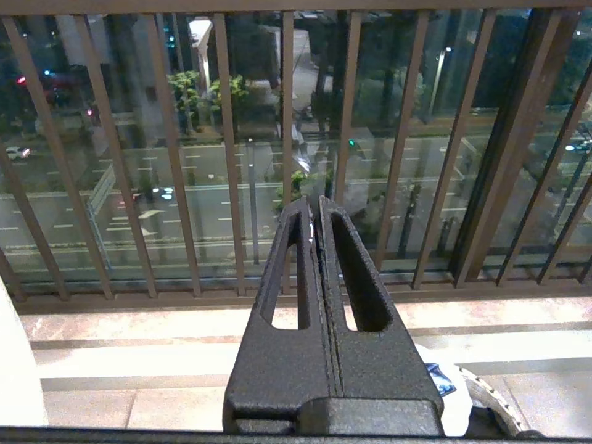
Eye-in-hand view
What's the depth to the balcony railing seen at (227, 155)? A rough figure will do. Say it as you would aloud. Eighty-eight centimetres.
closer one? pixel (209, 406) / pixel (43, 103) Pixel (43, 103).
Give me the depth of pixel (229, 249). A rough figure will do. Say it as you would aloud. One hundred seven centimetres.
